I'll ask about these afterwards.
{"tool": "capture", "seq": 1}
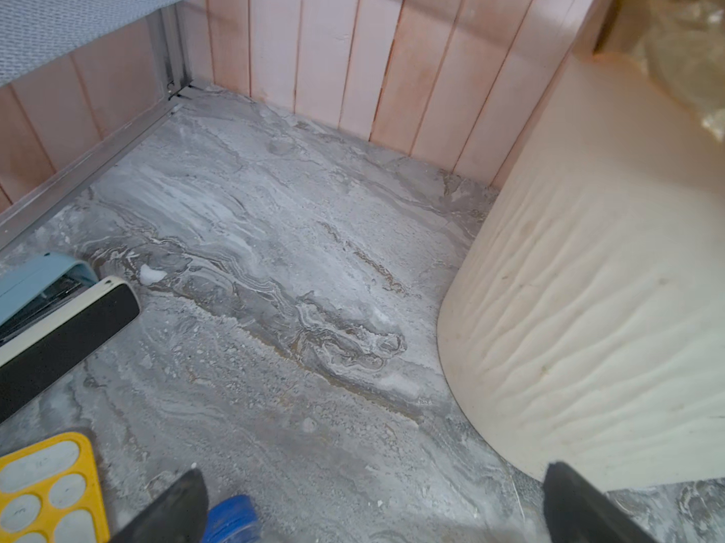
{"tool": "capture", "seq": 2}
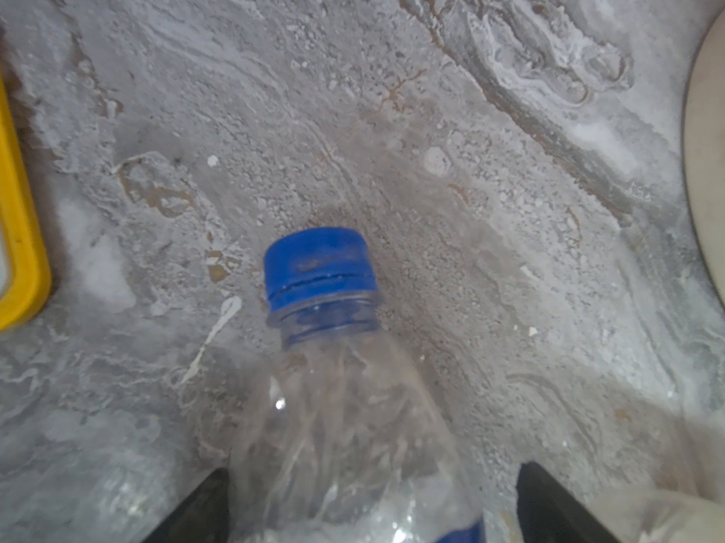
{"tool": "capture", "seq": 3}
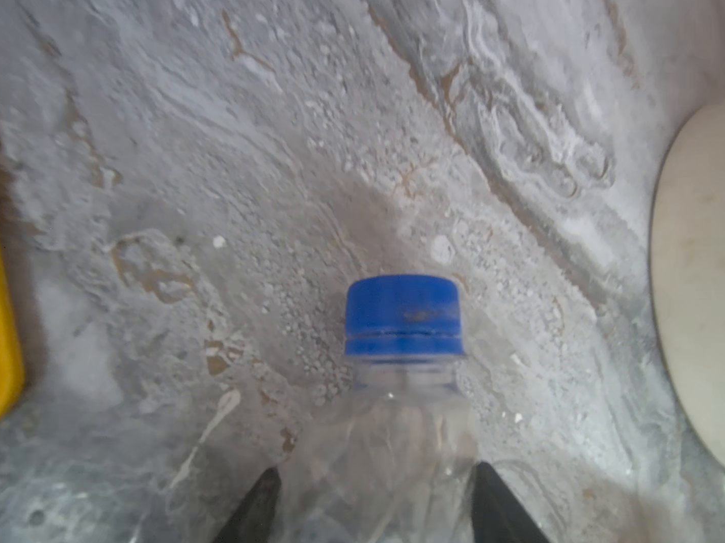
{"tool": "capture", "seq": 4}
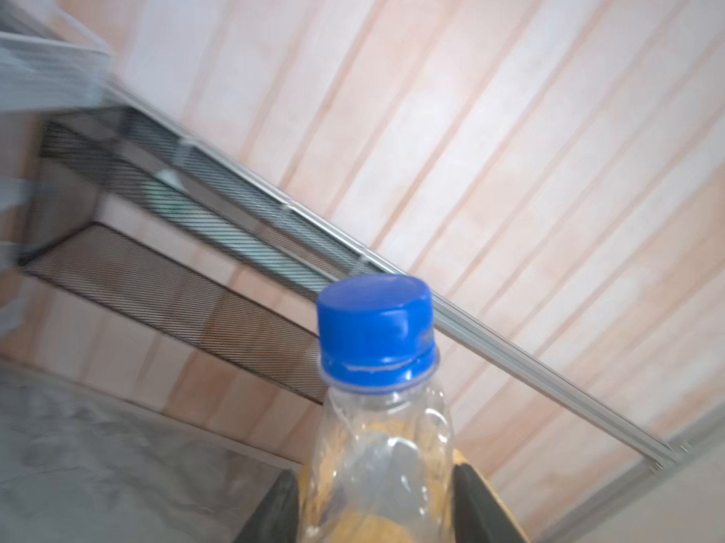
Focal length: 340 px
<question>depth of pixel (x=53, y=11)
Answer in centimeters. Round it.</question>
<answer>About 34 cm from the camera.</answer>
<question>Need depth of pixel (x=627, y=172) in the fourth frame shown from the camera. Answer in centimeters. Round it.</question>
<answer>Roughly 46 cm from the viewpoint.</answer>
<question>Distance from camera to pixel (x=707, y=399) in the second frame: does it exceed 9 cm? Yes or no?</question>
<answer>yes</answer>
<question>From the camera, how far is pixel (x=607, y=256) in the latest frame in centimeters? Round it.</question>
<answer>I'd estimate 51 cm.</answer>
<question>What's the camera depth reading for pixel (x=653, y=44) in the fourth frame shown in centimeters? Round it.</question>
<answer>The depth is 40 cm.</answer>
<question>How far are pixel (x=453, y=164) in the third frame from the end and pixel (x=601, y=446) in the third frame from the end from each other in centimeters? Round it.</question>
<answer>12 cm or so.</answer>
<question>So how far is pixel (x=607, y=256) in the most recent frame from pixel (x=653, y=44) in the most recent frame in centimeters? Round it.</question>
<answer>The distance is about 25 cm.</answer>
